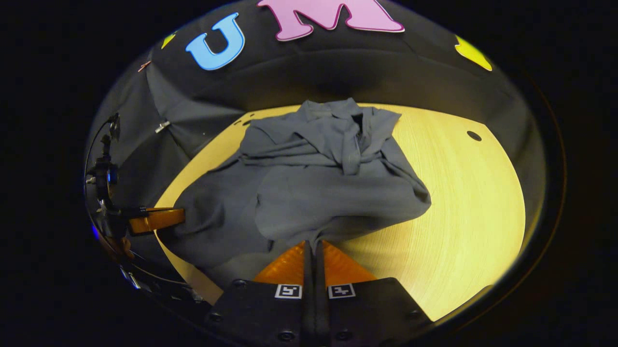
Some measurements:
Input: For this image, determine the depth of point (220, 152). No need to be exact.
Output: roughly 475 millimetres
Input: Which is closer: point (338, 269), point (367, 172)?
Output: point (338, 269)
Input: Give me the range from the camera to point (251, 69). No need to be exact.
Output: roughly 405 millimetres
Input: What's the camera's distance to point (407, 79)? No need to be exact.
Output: roughly 297 millimetres
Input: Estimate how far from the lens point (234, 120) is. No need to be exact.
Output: roughly 757 millimetres
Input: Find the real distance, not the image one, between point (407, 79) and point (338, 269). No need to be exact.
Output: roughly 523 millimetres
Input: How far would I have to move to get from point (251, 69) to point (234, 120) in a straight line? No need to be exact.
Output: roughly 419 millimetres
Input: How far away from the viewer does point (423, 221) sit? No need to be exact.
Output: roughly 166 millimetres
